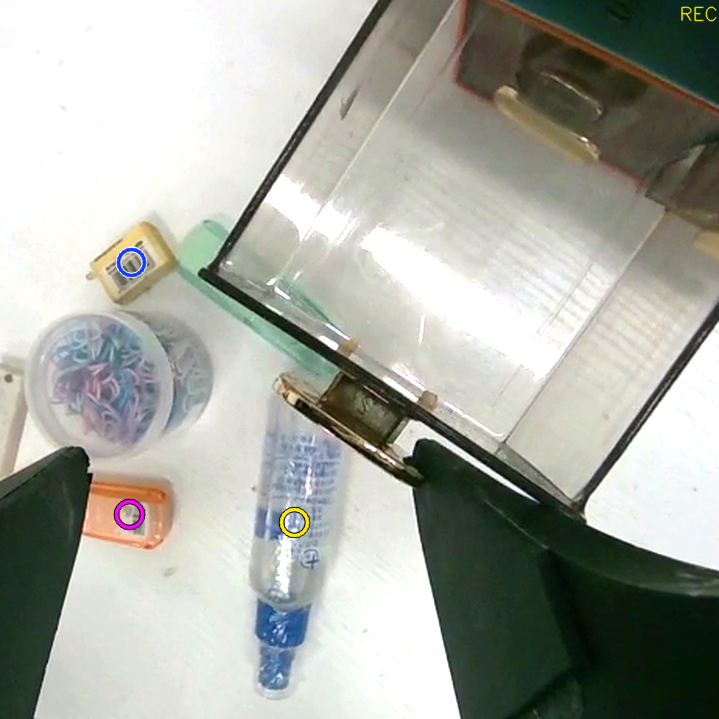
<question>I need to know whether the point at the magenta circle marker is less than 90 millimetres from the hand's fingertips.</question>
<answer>no</answer>
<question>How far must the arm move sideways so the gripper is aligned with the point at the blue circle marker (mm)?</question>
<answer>54 millimetres left, roughly.</answer>
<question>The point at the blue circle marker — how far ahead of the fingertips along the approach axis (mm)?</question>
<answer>Something like 130 millimetres.</answer>
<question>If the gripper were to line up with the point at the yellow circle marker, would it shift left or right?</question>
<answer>That's right.</answer>
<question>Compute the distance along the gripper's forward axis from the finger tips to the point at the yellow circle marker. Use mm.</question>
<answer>32 millimetres more.</answer>
